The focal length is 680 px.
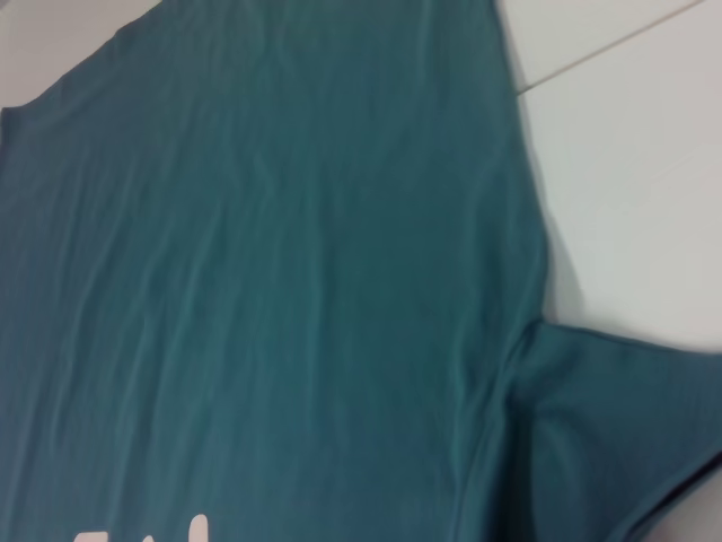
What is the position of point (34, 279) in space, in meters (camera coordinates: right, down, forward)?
(-0.256, 0.004, 0.530)

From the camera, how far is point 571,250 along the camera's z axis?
10.62 inches

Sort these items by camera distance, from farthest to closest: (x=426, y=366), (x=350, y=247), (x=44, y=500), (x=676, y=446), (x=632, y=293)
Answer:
1. (x=44, y=500)
2. (x=350, y=247)
3. (x=426, y=366)
4. (x=632, y=293)
5. (x=676, y=446)

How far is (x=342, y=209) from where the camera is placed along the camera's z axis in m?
0.36

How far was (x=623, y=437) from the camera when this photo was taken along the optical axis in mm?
227

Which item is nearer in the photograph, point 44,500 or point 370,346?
point 370,346

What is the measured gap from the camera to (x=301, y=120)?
414mm

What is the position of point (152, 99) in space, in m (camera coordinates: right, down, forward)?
(-0.170, -0.138, 0.545)

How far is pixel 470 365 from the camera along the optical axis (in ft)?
0.89

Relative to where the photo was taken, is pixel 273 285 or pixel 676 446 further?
pixel 273 285

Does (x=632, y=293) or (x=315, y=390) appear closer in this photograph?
(x=632, y=293)

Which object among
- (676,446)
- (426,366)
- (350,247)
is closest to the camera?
(676,446)

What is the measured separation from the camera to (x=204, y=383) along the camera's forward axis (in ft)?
1.19

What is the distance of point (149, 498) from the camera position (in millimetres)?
348

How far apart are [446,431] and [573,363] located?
2.18 inches

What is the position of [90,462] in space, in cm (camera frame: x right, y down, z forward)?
(-15.6, 10.6, 38.9)

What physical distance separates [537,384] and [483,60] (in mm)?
174

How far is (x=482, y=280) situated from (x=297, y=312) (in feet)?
0.34

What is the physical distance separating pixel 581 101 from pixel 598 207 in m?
0.06

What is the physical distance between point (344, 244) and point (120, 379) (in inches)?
6.60

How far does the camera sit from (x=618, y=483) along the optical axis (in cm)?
22.2

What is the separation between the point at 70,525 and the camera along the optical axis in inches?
14.77

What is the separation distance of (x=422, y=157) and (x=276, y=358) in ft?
0.40
